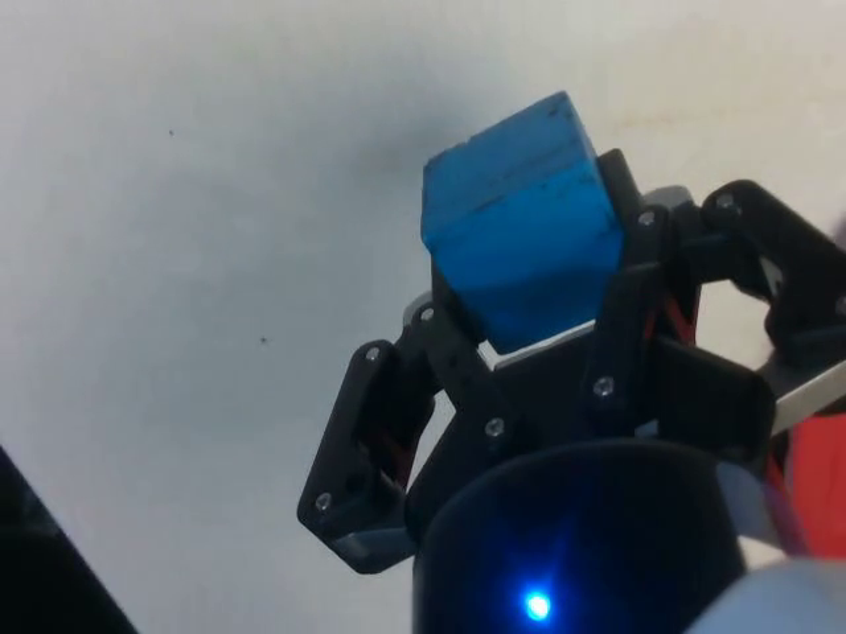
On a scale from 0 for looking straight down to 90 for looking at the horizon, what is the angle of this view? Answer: 37°.
